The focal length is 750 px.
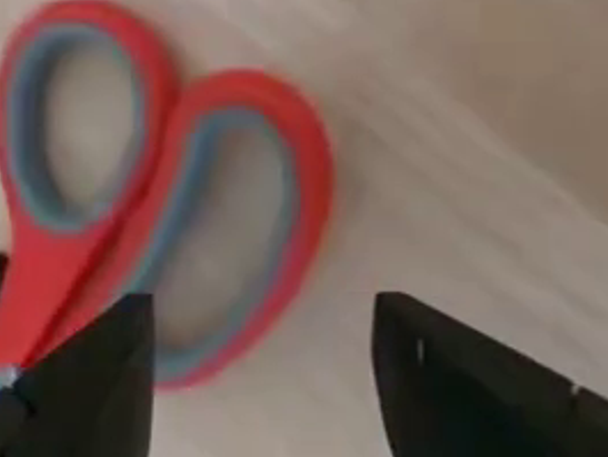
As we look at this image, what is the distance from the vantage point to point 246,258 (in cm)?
14.6

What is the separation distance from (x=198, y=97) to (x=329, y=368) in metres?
0.06

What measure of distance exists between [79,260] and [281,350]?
4.5 centimetres

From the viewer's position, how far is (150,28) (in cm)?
13.4

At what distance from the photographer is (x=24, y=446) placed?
2.37 inches

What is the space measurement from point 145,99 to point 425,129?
0.167 ft

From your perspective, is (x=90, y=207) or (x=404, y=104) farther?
(x=90, y=207)

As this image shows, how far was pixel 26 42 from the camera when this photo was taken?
139 mm

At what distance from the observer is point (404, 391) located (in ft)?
0.31

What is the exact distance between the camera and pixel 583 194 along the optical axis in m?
0.13

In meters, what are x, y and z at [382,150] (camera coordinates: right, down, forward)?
(0.013, -0.014, 0.132)

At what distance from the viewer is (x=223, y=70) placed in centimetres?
13.4

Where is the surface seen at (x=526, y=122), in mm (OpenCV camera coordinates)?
(35, -17, 125)

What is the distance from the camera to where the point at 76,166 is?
14.8cm

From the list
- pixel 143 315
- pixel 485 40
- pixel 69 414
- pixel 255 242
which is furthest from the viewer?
pixel 255 242

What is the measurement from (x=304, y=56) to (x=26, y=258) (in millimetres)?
72

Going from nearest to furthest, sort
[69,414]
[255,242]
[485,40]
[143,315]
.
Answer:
[69,414] < [143,315] < [485,40] < [255,242]

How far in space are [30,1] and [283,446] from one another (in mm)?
105

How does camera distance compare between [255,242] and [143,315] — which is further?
[255,242]

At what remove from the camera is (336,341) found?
0.482 ft

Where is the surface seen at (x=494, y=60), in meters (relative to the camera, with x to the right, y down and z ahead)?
(0.030, -0.027, 0.123)

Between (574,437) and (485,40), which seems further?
(485,40)

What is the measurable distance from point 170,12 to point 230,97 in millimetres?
20
